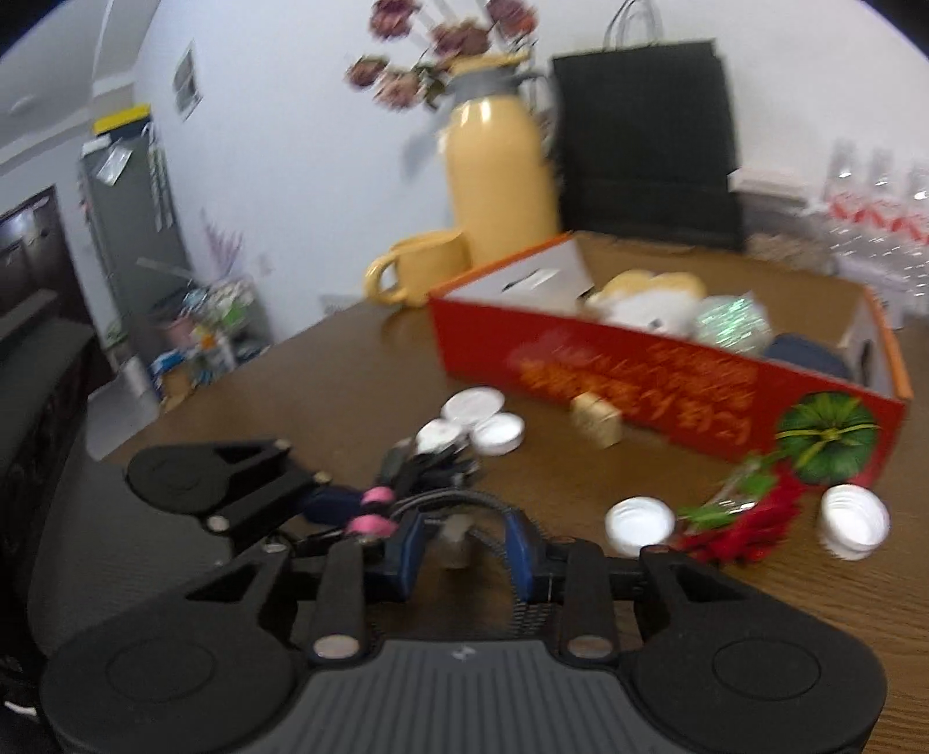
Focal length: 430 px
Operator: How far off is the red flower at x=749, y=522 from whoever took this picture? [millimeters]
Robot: Roughly 144mm from the viewpoint.
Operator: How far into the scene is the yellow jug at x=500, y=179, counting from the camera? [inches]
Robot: About 18.3in.
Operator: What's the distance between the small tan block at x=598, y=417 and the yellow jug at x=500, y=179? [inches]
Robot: Roughly 14.4in in a straight line.
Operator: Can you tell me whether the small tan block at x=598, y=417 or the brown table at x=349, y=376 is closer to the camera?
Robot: The small tan block, by the look of it.
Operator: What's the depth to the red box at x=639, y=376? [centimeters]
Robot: About 23.0cm from the camera.
